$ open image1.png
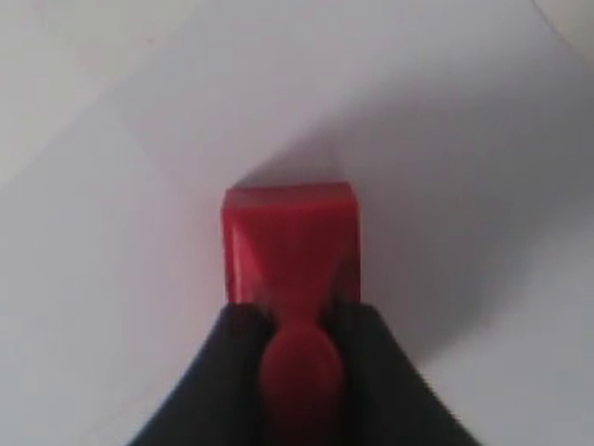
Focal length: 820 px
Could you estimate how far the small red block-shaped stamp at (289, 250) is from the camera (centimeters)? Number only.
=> 11.5
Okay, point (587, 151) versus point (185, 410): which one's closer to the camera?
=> point (185, 410)
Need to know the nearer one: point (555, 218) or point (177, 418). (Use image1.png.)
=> point (177, 418)
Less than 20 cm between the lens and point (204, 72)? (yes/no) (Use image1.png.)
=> yes
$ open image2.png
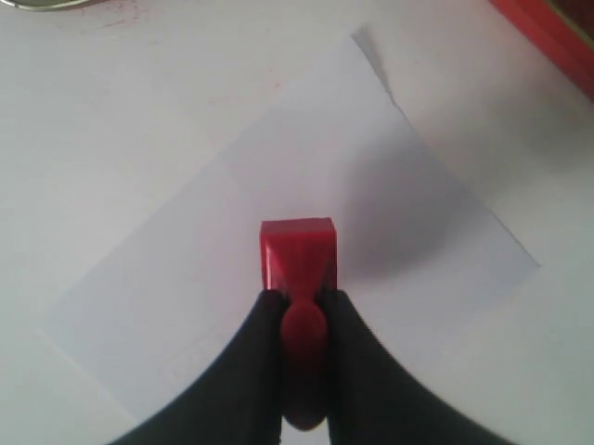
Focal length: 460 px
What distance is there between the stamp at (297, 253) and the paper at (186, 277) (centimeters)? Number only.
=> 5.7
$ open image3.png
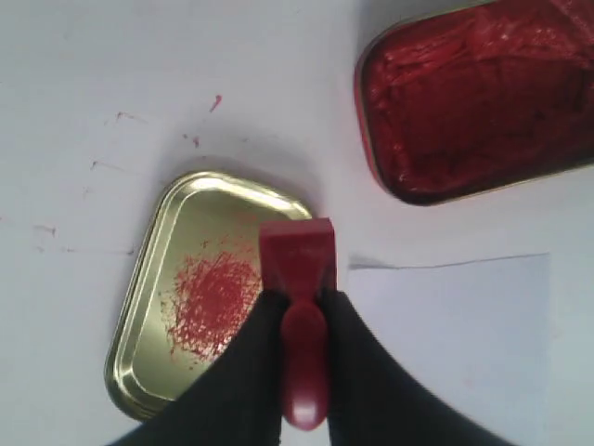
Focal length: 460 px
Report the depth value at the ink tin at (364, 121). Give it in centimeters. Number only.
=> 21.4
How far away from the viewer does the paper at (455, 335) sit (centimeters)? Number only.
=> 24.7
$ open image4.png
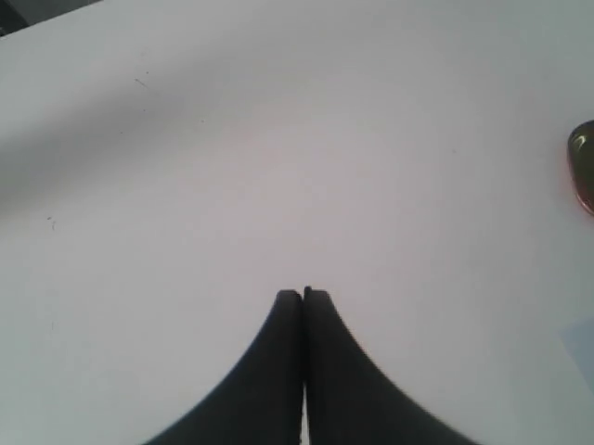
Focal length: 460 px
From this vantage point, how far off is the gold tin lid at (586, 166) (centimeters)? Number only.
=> 34.1
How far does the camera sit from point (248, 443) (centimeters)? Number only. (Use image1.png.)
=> 9.0
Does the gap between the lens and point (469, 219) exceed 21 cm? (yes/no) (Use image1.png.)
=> no
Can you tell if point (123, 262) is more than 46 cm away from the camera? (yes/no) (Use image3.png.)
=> no
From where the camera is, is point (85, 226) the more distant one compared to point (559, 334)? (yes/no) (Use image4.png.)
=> yes
